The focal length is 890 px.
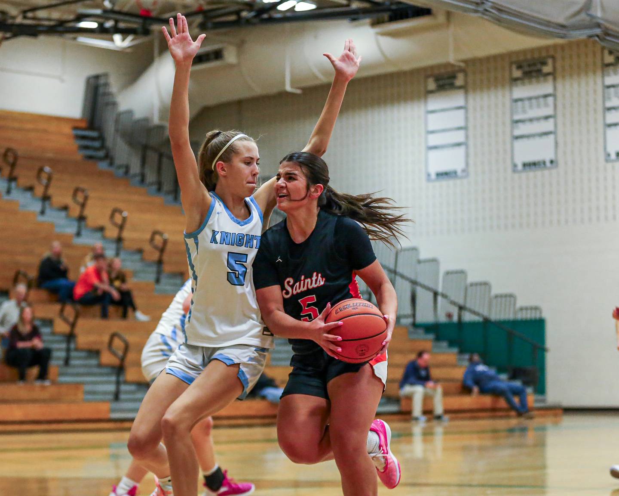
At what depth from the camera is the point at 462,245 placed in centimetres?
1877

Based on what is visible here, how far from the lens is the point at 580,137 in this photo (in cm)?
1728

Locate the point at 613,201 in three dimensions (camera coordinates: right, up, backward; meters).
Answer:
(5.77, 0.88, -16.98)

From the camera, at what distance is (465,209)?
18797mm

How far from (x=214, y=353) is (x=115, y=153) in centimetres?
1878

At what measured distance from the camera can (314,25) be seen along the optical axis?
18203mm

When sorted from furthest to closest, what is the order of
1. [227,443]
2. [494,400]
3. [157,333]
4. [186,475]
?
[494,400] → [227,443] → [157,333] → [186,475]

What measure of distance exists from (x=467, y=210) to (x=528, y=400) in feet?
14.9

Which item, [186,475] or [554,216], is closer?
[186,475]

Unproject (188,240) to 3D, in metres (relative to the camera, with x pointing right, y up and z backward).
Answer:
(-0.58, 0.03, -4.34)

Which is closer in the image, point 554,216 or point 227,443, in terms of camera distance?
point 227,443

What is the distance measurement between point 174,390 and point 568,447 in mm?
6566

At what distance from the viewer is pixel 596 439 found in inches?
428

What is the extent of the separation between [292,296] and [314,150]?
2.99ft

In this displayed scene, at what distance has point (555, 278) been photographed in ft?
57.7

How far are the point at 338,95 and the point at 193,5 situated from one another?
1380 cm

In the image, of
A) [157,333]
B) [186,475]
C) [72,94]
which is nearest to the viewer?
[186,475]

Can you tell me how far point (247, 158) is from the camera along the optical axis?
442cm

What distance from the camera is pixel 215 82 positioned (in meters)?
20.3

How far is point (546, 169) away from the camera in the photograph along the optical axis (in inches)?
694

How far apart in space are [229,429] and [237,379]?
27.9 ft

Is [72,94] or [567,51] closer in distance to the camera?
[567,51]

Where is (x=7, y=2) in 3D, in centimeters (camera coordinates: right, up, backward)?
(-637, 515, -1883)
